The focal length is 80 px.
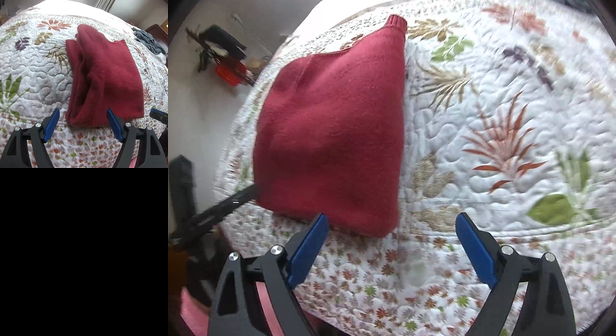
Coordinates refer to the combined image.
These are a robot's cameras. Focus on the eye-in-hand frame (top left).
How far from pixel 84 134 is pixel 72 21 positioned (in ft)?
1.772

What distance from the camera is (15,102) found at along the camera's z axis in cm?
11.3

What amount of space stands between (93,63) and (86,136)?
0.477 ft

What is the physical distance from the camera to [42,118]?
0.418ft

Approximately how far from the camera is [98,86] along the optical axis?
0.402ft

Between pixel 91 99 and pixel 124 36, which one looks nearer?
pixel 91 99

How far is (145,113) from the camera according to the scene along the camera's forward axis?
24.9cm

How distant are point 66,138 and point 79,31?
238mm

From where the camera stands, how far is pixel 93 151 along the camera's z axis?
0.418ft

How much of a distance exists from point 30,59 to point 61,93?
12.3 cm

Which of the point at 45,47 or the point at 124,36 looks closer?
the point at 45,47

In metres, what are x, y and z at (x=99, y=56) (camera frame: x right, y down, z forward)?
(0.030, -0.052, 0.140)

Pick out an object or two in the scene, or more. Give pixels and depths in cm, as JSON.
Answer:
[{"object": "bed", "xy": [31, 72], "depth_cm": 15.4}, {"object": "red sweater", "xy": [103, 77], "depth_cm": 13.1}]

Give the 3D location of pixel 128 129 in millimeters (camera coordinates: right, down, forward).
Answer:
(44, 45, 60)

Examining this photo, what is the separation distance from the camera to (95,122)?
126mm

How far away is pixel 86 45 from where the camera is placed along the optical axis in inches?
5.63

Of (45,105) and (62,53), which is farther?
(62,53)

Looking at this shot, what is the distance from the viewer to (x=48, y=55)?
19.3 cm
